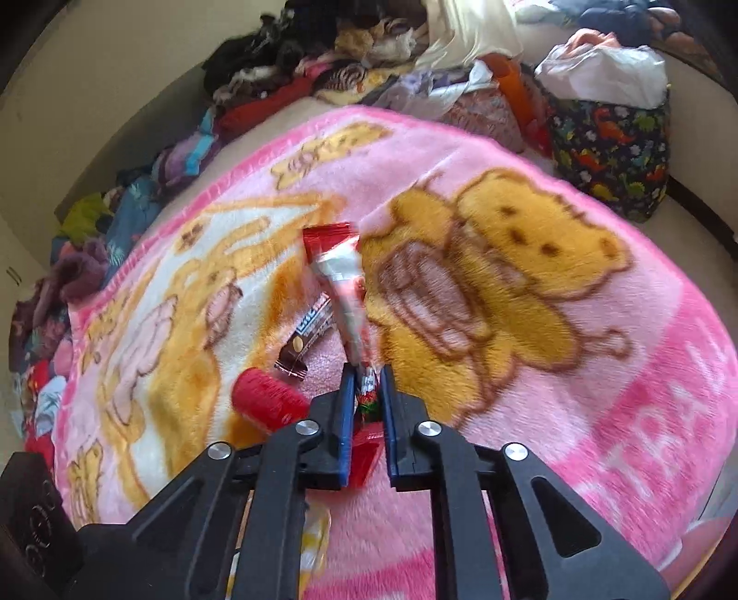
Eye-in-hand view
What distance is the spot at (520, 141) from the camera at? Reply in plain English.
From the lens, the spot at (520, 141) is about 1.033 meters away.
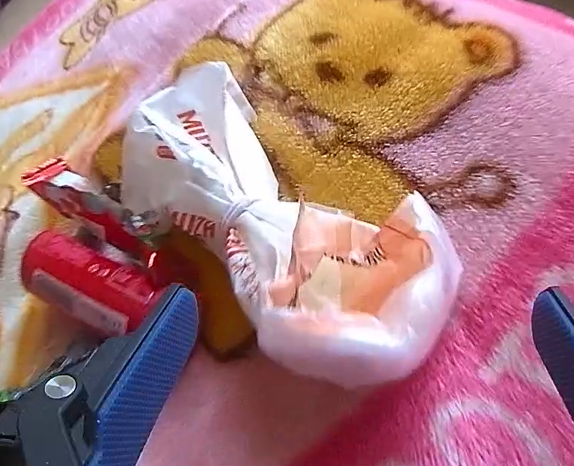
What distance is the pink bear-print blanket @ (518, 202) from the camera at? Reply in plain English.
From the lens, the pink bear-print blanket @ (518, 202) is about 0.156 meters away.
